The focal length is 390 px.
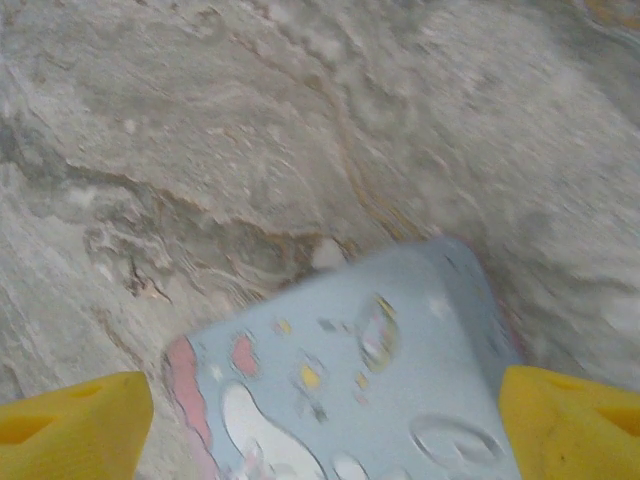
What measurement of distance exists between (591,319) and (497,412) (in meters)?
0.081

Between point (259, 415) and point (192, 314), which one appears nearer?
point (259, 415)

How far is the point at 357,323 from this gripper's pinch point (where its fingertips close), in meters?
0.030

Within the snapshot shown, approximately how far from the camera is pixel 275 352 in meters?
0.137

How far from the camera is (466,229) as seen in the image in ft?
0.567

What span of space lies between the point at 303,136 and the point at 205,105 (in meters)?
0.074

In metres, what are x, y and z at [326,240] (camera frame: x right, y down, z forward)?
(0.003, 0.000, 0.208)

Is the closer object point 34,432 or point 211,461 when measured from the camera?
point 34,432

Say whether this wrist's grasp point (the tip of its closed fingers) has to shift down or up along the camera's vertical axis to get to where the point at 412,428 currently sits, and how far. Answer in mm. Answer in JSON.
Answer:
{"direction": "down", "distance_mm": 20}

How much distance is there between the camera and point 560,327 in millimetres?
159

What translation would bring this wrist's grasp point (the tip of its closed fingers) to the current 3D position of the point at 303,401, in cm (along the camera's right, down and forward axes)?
(-0.7, 2.0, 3.9)

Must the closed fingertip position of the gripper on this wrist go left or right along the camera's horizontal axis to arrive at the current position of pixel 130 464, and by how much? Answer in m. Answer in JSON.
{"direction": "left", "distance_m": 0.044}

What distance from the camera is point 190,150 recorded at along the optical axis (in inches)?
9.81

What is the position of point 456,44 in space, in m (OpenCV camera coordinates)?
(0.058, -0.085, 0.167)

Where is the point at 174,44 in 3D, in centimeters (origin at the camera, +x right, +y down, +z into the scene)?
(-9.4, -12.5, 24.7)

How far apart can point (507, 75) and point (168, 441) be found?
0.318 meters

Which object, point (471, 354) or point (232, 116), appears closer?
point (471, 354)

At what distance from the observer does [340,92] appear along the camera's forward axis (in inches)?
7.69

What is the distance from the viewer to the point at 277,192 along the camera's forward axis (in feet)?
0.720

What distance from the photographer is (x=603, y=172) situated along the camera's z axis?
0.481 ft

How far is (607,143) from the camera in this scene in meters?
0.145

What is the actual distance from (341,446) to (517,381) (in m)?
0.065

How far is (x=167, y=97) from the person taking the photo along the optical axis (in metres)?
0.254

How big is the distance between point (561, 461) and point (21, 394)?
1.620 ft

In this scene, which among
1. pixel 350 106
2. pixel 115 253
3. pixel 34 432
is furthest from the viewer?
pixel 115 253

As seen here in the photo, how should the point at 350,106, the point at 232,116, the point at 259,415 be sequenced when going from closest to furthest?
the point at 259,415 < the point at 350,106 < the point at 232,116

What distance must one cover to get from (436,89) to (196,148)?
0.491 feet
